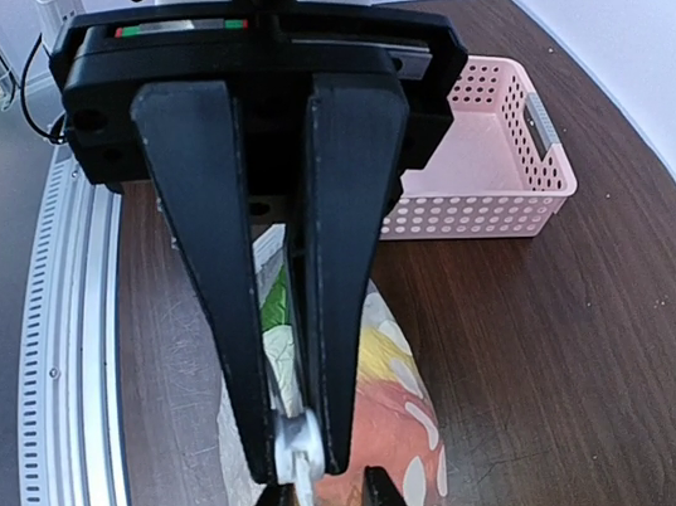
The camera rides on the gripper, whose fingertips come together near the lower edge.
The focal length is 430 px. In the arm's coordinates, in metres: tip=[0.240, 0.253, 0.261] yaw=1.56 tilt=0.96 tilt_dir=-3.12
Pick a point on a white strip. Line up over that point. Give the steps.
White strip: at (297, 444)
Where the gripper would land: (328, 487)
Offset right in the image: about -0.005 m
Offset up in the image: about 0.008 m
Image right, in the arm's axes = (cos(yaw), sin(yaw)) = (cos(1.56), sin(1.56)) = (0.011, 1.000)
Image up, in the arm's axes = (-sin(yaw), cos(yaw)) = (-1.000, 0.011)
Move = offset right * image right + offset up * image up = -0.005 * (0.011, 1.000) + 0.008 * (-1.000, 0.011) = (-0.008, -0.005) m
Goal = tip + move = (0.240, 0.253) + (-0.008, -0.005) = (0.232, 0.248) m
Distance to move = sqrt((-0.008)^2 + (-0.005)^2) = 0.009 m
Lined up before the move (within 0.02 m)? 0.009 < 0.02, so yes
